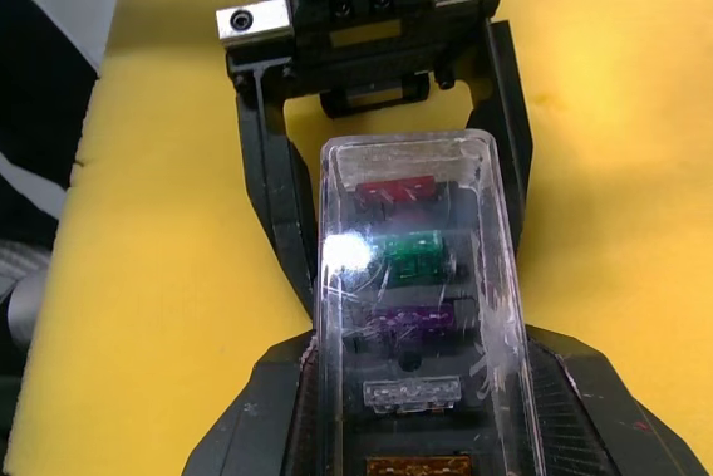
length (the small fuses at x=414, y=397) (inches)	0.7
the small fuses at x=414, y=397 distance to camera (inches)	3.4
